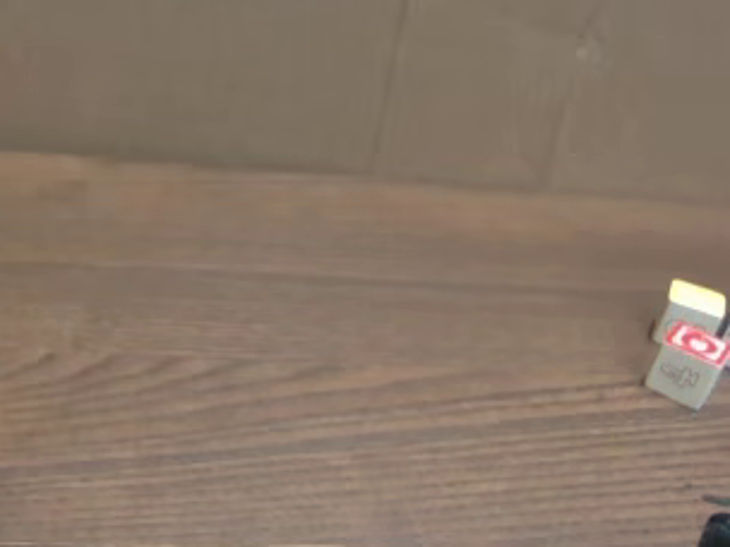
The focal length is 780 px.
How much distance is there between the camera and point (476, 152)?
25.68 inches

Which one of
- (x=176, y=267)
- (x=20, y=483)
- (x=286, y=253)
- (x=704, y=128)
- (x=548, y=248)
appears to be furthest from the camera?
(x=704, y=128)

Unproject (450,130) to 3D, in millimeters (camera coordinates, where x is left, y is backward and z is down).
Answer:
(-66, -638, -114)

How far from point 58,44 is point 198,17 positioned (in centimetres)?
10.5

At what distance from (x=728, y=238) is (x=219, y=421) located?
0.461 meters

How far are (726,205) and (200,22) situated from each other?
0.472 m

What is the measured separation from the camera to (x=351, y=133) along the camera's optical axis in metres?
0.625

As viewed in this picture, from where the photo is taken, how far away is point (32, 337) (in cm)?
38.1

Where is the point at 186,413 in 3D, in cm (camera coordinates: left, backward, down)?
(8.3, -35.4, 6.5)

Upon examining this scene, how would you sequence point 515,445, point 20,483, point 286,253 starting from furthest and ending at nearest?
point 286,253 > point 515,445 > point 20,483

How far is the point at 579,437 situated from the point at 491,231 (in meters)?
0.219

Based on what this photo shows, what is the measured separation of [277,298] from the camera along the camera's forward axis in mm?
455

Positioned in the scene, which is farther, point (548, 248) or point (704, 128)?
point (704, 128)

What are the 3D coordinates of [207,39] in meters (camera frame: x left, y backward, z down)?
(0.117, -0.569, -0.173)

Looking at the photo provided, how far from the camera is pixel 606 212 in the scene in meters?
0.652

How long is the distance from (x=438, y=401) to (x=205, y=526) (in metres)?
0.143

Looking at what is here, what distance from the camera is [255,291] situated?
0.456 metres

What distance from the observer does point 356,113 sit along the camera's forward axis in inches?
24.31

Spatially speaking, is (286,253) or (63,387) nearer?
(63,387)

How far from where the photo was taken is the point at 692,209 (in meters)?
0.687

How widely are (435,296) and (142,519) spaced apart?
24.6cm

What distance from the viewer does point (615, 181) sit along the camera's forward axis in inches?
27.11

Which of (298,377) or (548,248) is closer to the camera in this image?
(298,377)
